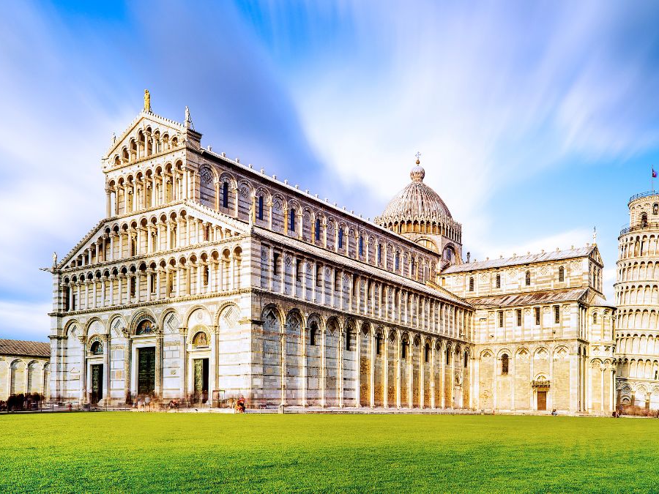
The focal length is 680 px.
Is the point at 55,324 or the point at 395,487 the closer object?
the point at 395,487

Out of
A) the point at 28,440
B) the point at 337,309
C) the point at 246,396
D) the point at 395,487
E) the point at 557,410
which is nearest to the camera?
the point at 395,487

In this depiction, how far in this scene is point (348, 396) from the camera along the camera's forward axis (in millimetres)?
51298

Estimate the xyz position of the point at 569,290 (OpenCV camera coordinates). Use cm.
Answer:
(2520, 462, 7024)

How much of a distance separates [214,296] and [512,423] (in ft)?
67.2

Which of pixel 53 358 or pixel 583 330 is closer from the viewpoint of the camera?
pixel 53 358

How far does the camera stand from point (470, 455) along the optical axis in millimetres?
15276

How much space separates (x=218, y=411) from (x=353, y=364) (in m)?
14.1

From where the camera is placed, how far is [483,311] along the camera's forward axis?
72.9m

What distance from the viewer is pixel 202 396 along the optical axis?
146 ft

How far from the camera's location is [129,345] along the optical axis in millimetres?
49519

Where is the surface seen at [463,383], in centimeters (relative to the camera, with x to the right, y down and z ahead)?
(1379, 1406, 6944)

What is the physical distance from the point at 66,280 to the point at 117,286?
19.7ft

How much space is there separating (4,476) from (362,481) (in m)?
5.93

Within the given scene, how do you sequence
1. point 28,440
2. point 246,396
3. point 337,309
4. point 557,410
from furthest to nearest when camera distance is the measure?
point 557,410, point 337,309, point 246,396, point 28,440

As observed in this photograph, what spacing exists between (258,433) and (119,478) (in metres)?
9.81

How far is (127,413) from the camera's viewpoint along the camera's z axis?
37380 millimetres

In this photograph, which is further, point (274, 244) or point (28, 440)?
point (274, 244)

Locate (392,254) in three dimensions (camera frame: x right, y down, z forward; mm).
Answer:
(6764, 784, 72079)

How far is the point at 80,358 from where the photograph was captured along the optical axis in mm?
52794

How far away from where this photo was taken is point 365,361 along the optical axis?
5399 cm

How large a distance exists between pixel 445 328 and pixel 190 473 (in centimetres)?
5749

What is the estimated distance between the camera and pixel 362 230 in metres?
66.9
